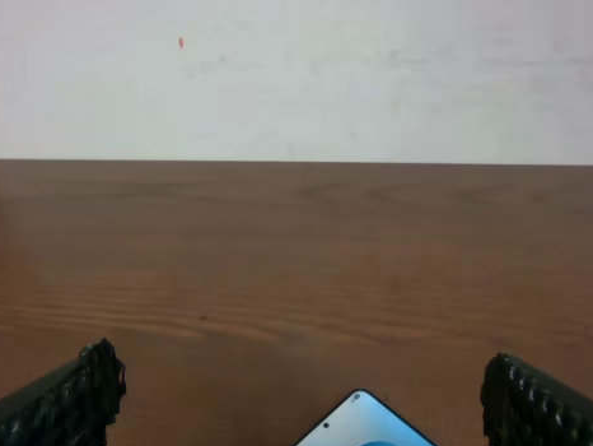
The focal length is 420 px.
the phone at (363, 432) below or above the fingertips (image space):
Below.
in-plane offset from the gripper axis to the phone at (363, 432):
Right 3.7 centimetres / down 14.4 centimetres.
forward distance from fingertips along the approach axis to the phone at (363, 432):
9.7 centimetres.
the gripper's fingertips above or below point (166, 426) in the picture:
Above.
